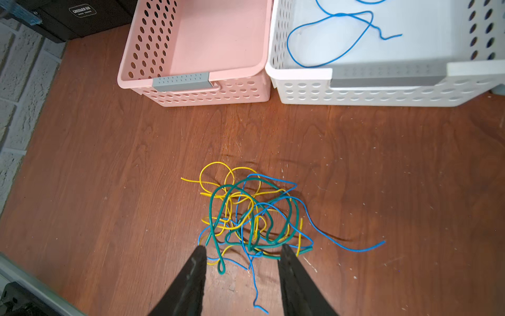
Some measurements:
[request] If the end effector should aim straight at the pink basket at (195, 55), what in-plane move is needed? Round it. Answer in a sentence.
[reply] Slide 9 centimetres to the left and 9 centimetres up.
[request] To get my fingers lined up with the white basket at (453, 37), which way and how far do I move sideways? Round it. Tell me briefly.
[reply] Close to 24 centimetres to the right.
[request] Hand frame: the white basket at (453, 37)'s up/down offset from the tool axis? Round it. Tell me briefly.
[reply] 11 centimetres up.
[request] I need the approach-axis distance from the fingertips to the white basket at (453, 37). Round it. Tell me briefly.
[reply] 18 centimetres from the fingertips.
